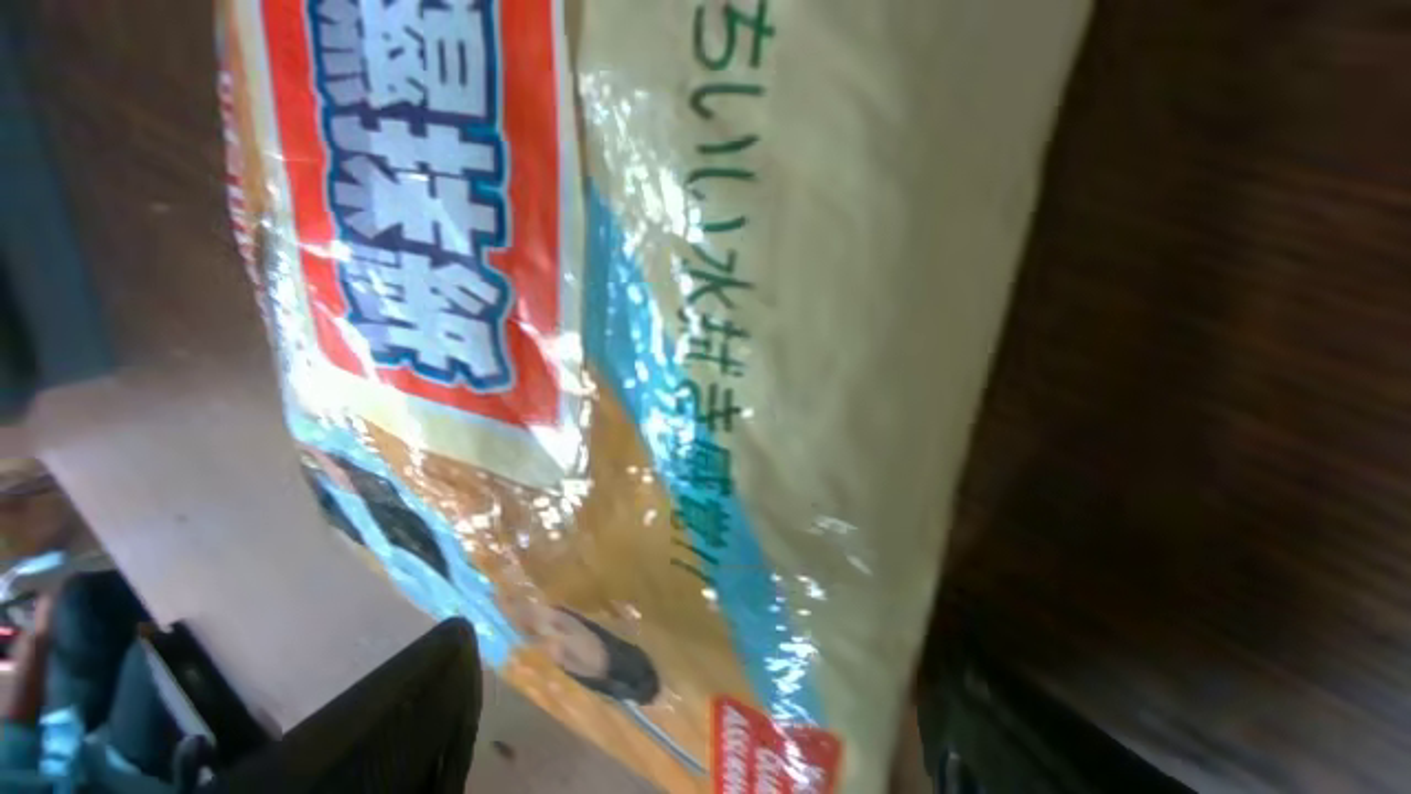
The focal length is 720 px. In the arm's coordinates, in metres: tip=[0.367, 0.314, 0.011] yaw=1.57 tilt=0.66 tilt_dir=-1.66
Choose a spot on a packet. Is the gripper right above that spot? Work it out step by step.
Packet: at (664, 331)
Going straight down, the gripper lands at: (697, 657)
Gap right in the image ≈ 0.002 m
Gap up in the image ≈ 0.047 m
Image right, in the arm's axes = (cos(yaw), sin(yaw)) = (cos(1.57), sin(1.57)) = (0.001, 1.000)
Image up, in the arm's axes = (-sin(yaw), cos(yaw)) = (-1.000, 0.001)
Move = gap right × image right + gap up × image up = 0.002 × (0.001, 1.000) + 0.047 × (-1.000, 0.001) = (-0.047, 0.002) m
New position = tip + move = (0.367, 0.314) + (-0.047, 0.002) = (0.320, 0.316) m
Distance to move = √((-0.047)² + 0.002²) = 0.047 m
Lined up (within 0.02 m)? 0.047 ≥ 0.02, so no
